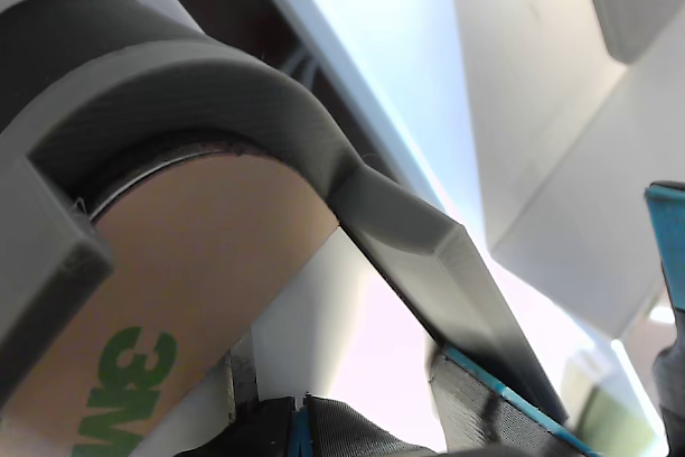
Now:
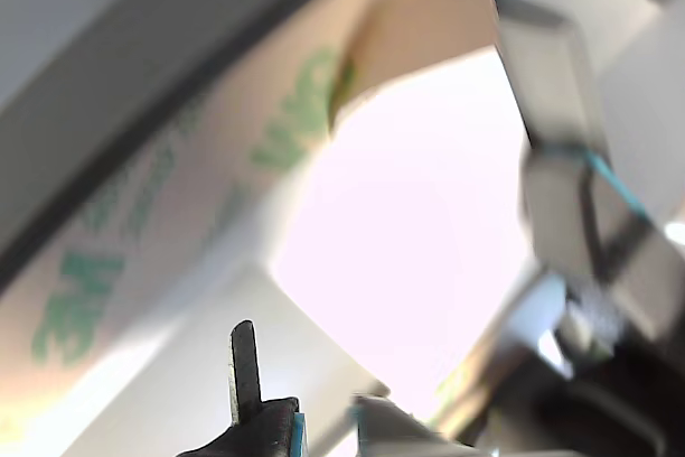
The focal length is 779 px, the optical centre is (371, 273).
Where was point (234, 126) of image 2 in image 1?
[40, 442]
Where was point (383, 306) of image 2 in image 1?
out of view
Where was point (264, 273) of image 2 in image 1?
out of view
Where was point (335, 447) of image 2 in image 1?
out of view
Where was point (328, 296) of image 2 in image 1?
out of view
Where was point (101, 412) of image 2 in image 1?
out of view
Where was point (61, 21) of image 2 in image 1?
out of view
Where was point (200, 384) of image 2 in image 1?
out of view
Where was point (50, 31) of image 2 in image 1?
out of view
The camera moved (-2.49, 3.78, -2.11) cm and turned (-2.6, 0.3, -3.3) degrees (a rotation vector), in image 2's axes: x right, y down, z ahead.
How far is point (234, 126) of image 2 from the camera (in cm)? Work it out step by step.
Match in image 1: (40, 442)
Lens distortion: too large to triangulate
Depth by eye ≈ 11.3 cm
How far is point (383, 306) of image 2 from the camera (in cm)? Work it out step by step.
Match in image 1: out of view, so can't triangulate
Depth by eye ≈ 16.9 cm
